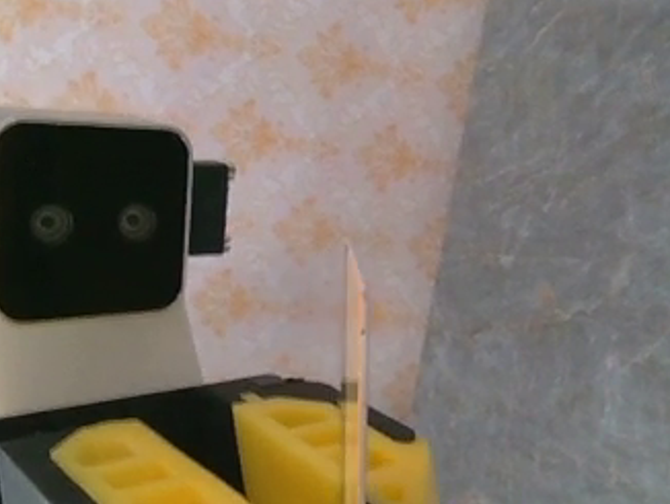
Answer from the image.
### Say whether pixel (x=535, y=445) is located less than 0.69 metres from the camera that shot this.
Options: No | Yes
Yes

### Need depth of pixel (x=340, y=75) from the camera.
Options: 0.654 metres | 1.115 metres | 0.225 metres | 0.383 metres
0.654 metres

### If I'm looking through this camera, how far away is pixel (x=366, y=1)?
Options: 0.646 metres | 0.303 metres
0.646 metres

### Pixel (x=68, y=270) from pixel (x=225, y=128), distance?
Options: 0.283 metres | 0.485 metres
0.485 metres

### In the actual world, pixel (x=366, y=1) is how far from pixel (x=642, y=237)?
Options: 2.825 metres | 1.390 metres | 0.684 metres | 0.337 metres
0.337 metres

